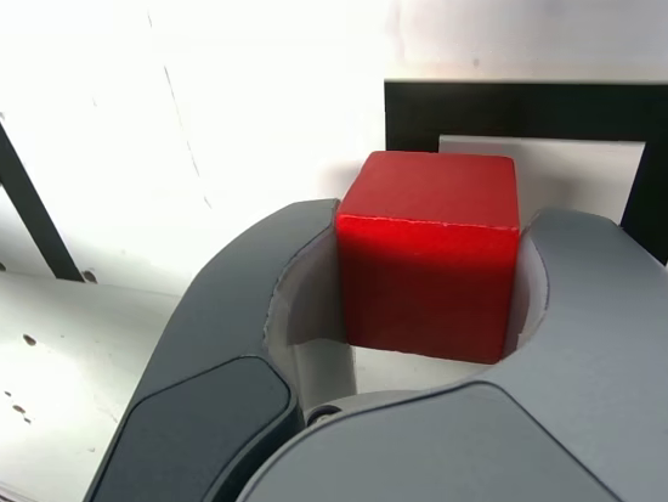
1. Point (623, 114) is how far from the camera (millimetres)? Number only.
137
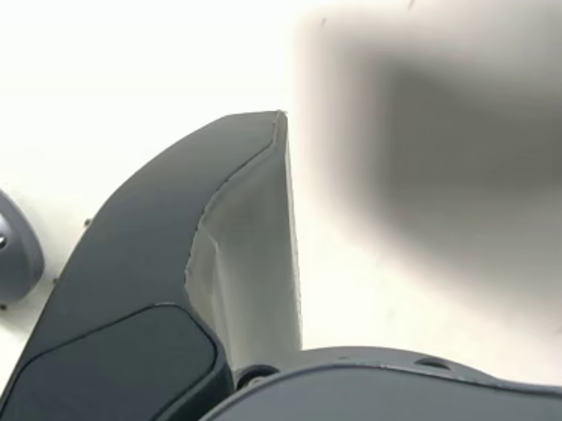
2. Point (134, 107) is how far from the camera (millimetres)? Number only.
269
